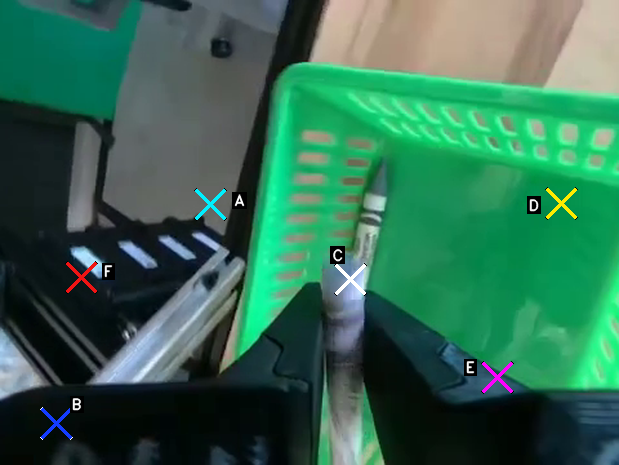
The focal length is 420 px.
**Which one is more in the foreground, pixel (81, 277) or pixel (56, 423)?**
pixel (56, 423)

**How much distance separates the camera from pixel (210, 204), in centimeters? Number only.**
136.9

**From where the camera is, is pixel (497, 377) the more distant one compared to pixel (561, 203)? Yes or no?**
no

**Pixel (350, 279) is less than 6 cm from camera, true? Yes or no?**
no

